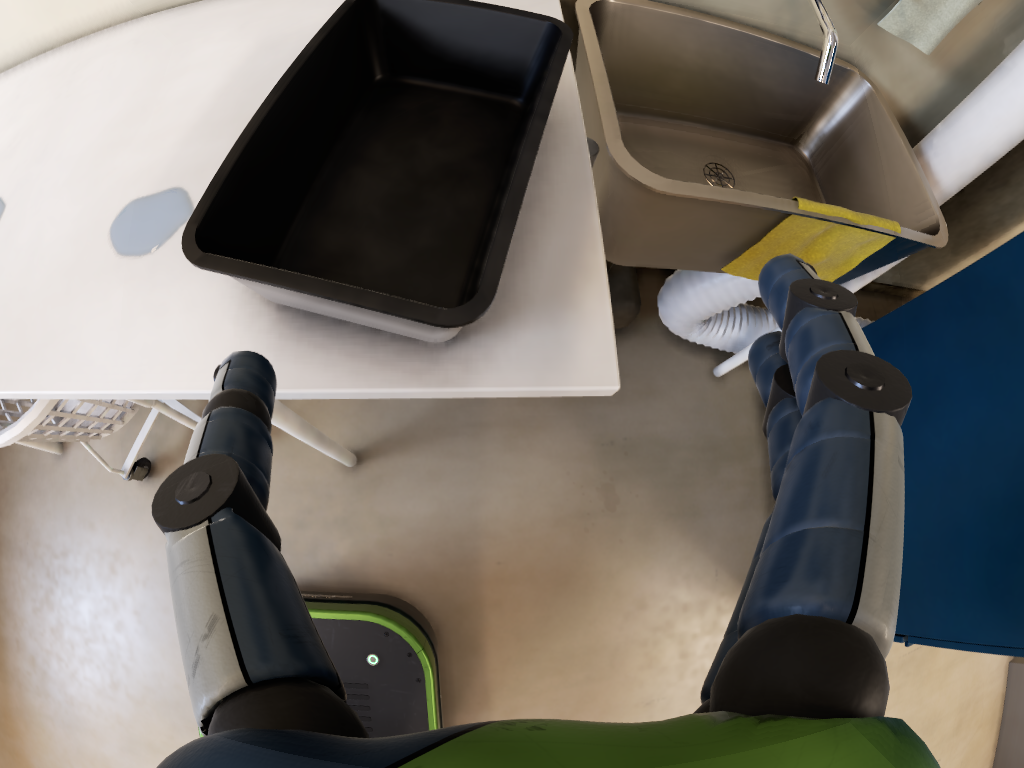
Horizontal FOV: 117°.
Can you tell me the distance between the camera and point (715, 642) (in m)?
1.07

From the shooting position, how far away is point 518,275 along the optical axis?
1.232 ft

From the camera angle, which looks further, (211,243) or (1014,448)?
(1014,448)

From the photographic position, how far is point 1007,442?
49.8 centimetres

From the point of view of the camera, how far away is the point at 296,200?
0.36 m

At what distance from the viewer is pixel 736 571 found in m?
1.12

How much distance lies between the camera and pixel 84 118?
0.38m

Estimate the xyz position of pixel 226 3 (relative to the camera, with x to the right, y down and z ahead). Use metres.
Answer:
(-0.377, -0.502, 0.448)

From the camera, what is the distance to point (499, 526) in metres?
1.09

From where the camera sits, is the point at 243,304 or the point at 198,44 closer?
the point at 243,304

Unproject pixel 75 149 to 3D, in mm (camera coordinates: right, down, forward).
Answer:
(-494, -265, 368)

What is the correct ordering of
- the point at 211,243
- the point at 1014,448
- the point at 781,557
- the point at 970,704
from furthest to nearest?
1. the point at 970,704
2. the point at 1014,448
3. the point at 211,243
4. the point at 781,557

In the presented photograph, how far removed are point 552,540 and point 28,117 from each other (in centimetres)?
126.0

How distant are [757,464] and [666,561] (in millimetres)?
363

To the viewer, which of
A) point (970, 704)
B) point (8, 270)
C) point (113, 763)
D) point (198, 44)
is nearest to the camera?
point (8, 270)

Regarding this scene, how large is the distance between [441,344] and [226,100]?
0.36 meters

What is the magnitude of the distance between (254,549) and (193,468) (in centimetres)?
2.7

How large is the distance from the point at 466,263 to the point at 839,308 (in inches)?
12.19

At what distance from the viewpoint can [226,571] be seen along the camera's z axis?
61 millimetres

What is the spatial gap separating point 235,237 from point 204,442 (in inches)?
10.52

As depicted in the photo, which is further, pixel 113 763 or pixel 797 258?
pixel 113 763

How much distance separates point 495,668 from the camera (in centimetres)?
100.3

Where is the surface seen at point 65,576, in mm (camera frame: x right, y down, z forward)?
(-1209, 521, 899)
